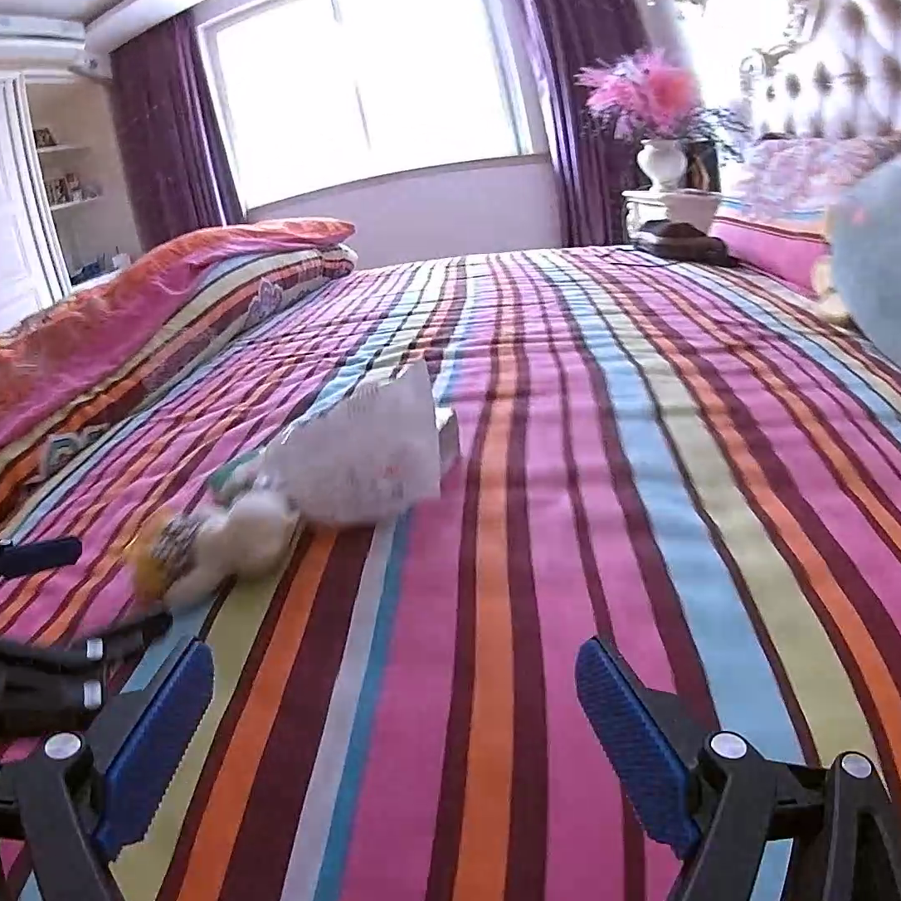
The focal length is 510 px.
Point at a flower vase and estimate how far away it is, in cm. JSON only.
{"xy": [661, 157], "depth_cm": 130.5}
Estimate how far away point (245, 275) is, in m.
0.845
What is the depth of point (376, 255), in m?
2.469
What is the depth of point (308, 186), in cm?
235.2
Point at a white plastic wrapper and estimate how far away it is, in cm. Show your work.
Pixel: (357, 465)
Opposite edges: (287, 495), (437, 424)
Size in pixels = sqrt((437 - 287)**2 + (495 - 424)**2) = 166 px
Real size ~ 9.6 cm
Depth = focal length * real size / size in pixels = 510 * 9.6 / 166 = 29.5 cm
